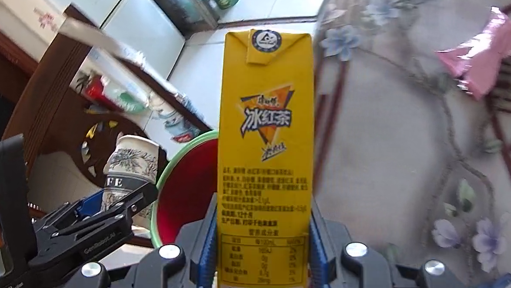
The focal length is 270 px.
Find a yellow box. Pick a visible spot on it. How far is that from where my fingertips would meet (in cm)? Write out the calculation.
Where the fingertips would meet: at (265, 206), depth ≈ 12.9 cm
Yellow box: at (265, 121), depth ≈ 10.0 cm
Ahead = object depth − fingertip depth = 10.0 − 12.9 = -2.9 cm
Right of the fingertips ≈ 0.0 cm
Down from the fingertips ≈ -4.1 cm
Distance = √(ahead² + right² + down²) = √((-2.9)² + 0.0² + (-4.1)²) = 5.0 cm
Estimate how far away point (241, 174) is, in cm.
9.8
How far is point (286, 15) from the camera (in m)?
1.541
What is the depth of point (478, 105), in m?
0.232
